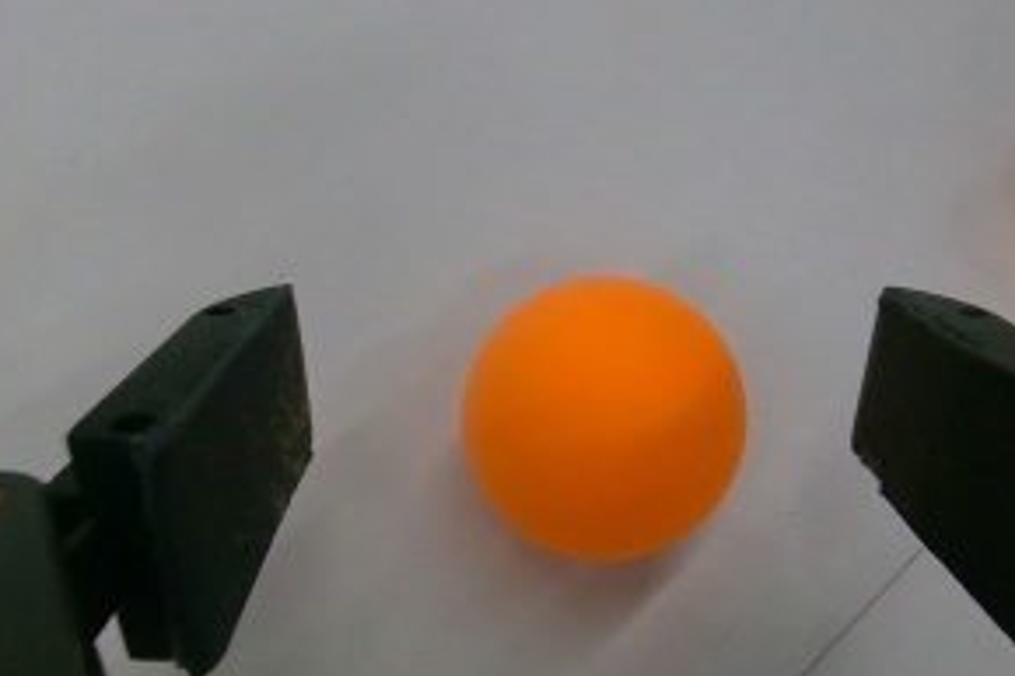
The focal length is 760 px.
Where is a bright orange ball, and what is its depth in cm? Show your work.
Position in the image: (603, 401)
Opposite edges: (463, 418), (743, 418)
Size in pixels = 743 - 463 = 280 px
True size ~ 3.7 cm
Depth = focal length * true size / size in pixels = 760 * 3.7 / 280 = 10.0 cm
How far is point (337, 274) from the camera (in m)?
0.13
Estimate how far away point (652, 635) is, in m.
0.12
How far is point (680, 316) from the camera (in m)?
0.10
